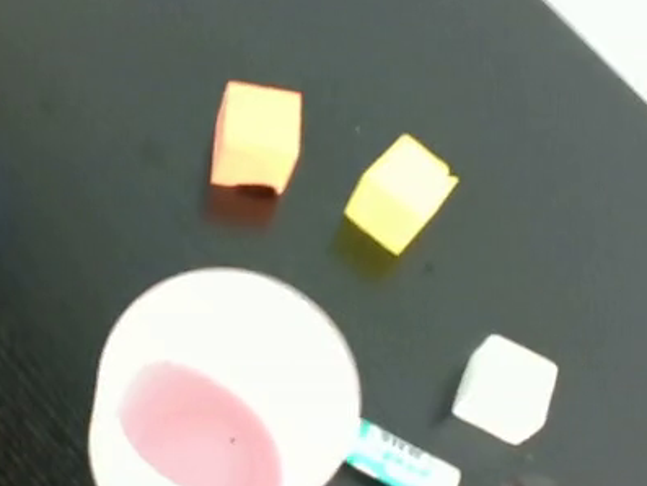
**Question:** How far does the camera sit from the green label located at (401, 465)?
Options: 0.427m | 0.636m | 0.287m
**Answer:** 0.427m

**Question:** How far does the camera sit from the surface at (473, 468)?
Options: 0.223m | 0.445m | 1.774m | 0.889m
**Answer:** 0.445m

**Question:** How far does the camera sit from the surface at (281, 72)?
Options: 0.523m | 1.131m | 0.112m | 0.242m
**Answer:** 0.523m

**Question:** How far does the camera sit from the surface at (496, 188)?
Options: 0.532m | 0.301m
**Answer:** 0.532m

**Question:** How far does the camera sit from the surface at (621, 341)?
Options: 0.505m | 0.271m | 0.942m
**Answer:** 0.505m

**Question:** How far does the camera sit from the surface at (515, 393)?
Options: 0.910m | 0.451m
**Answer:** 0.451m

